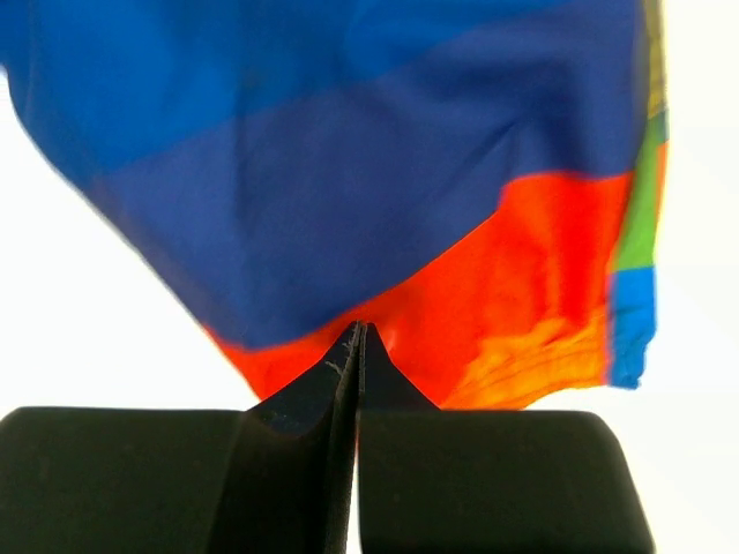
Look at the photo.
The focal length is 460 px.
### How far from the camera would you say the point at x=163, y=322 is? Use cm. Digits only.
23.6

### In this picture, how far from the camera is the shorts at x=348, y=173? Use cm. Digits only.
20.5

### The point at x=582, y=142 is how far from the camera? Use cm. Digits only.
21.3

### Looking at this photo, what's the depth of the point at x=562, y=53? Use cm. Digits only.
20.2

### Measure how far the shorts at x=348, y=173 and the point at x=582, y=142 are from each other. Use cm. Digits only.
11.1

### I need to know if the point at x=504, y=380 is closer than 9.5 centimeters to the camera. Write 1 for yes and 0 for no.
0

